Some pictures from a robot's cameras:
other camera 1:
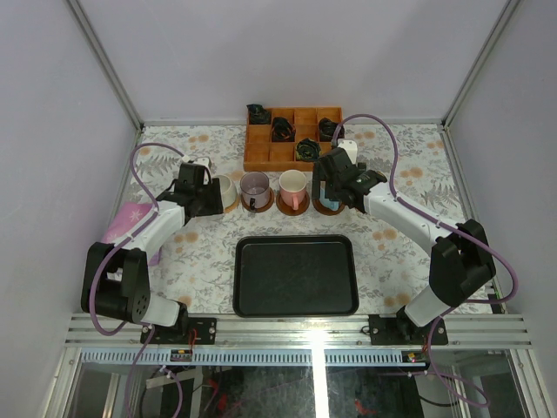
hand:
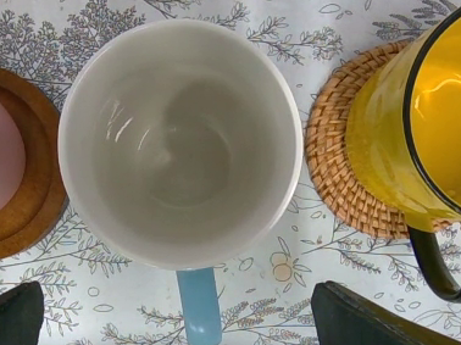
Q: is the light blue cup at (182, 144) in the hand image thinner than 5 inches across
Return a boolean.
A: true
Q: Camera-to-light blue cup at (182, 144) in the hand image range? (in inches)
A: 10.2
